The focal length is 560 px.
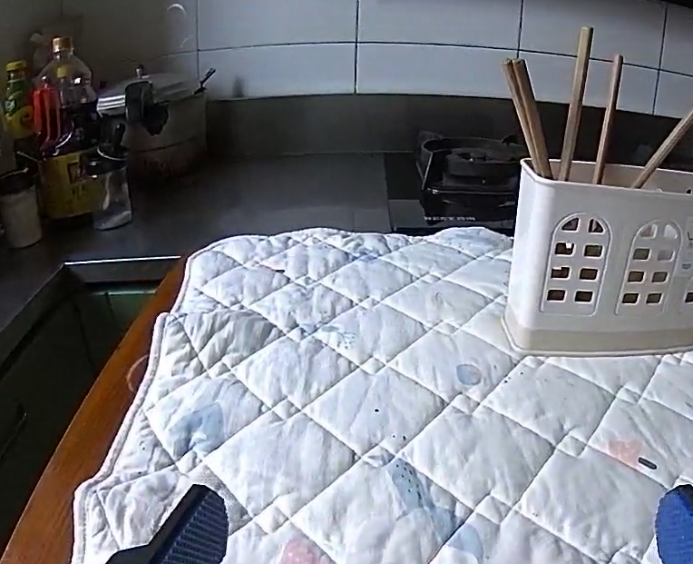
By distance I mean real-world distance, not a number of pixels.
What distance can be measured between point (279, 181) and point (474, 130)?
0.430 metres

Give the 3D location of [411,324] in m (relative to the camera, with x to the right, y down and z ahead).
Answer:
(0.054, 0.036, 0.468)

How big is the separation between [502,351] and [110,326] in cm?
54.6

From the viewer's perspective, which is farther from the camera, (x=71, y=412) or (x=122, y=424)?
(x=71, y=412)

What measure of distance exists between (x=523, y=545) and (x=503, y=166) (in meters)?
0.690

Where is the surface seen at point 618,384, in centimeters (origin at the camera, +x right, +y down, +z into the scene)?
(20.3, 7.6, 38.0)

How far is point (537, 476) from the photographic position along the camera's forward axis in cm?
30.7

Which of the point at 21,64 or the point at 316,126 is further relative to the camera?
the point at 316,126

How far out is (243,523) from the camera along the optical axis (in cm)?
28.8

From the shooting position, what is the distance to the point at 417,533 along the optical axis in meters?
0.274

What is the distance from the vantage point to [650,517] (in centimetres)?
26.4

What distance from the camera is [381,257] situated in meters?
0.603

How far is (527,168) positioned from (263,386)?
249mm

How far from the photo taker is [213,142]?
1.124m

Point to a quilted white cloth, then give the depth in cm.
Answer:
[436,547], 26.5 cm

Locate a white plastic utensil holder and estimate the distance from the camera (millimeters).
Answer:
[619,265], 383 millimeters

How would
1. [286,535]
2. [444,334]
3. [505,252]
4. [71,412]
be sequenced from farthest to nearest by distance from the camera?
[71,412] > [505,252] > [444,334] > [286,535]

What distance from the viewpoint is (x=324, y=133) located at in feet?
3.687

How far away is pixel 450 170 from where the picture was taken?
0.873m
